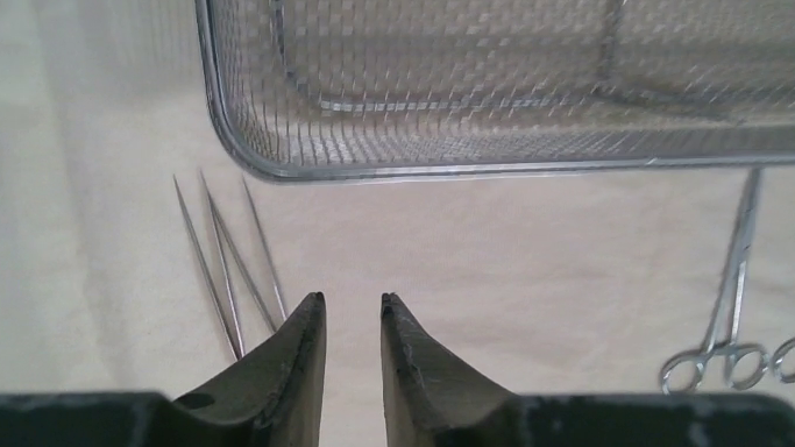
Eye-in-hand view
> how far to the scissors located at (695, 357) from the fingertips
26.6 cm
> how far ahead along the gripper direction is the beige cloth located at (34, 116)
9.6 cm
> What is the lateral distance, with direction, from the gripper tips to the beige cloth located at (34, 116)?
13.7 cm to the left
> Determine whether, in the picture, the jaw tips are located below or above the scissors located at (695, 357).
above
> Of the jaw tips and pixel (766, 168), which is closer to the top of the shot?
pixel (766, 168)
